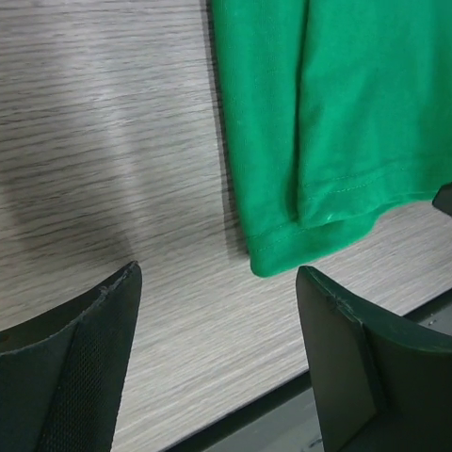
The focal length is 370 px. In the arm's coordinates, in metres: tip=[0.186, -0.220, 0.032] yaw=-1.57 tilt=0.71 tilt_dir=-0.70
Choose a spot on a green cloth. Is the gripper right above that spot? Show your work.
Green cloth: at (348, 96)
Where the gripper would land: (197, 252)
Gap right in the picture ≈ 0.072 m
Gap up in the picture ≈ 0.068 m
Picture right, in the arm's axes = (cos(yaw), sin(yaw)) = (cos(-1.57), sin(-1.57)) = (0.001, -1.000)
Picture up, in the arm's axes = (-sin(yaw), cos(yaw)) = (1.000, 0.001)
Move = gap right × picture right + gap up × picture up = 0.072 × (0.001, -1.000) + 0.068 × (1.000, 0.001) = (0.068, -0.072) m
Target = tip + move = (0.186, -0.220) + (0.068, -0.072) = (0.254, -0.292) m
Length of the move = √(0.068² + (-0.072)²) = 0.099 m
Lined up (within 0.02 m)? 0.099 ≥ 0.02, so no
